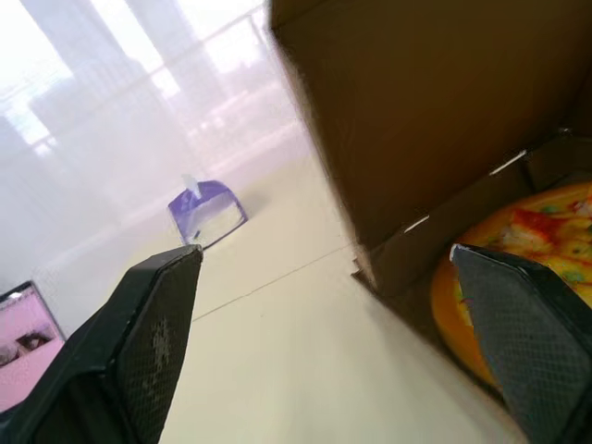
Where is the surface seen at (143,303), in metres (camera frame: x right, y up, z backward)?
(-0.028, -0.015, -0.067)

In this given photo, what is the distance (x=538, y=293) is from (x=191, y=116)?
82.9cm

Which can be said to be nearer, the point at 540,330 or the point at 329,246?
the point at 540,330

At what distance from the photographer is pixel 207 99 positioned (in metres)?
0.800

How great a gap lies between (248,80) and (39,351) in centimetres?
67.6

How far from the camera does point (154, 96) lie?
2.557 feet

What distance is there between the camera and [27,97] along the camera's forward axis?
0.751 m

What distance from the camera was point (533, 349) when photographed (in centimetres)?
7.0

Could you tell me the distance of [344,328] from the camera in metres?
0.260

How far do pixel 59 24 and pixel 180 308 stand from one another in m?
0.850

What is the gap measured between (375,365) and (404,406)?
0.033m

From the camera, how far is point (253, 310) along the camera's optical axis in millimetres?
343

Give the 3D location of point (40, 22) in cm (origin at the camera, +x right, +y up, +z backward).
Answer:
(-49.1, 38.3, -69.4)

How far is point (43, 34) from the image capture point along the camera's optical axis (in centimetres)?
70.3

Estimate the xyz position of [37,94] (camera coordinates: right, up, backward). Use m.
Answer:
(-0.537, 0.265, -0.750)

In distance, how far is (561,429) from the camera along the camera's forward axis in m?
0.064

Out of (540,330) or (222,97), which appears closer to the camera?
(540,330)

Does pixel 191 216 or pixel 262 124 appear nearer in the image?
pixel 191 216

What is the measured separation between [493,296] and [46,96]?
919 mm

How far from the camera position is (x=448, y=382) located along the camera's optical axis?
19.0 cm

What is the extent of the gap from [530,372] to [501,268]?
0.069 feet

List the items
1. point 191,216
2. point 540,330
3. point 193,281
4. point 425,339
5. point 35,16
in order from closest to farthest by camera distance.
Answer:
point 540,330
point 193,281
point 425,339
point 191,216
point 35,16

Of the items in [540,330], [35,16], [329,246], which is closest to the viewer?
[540,330]
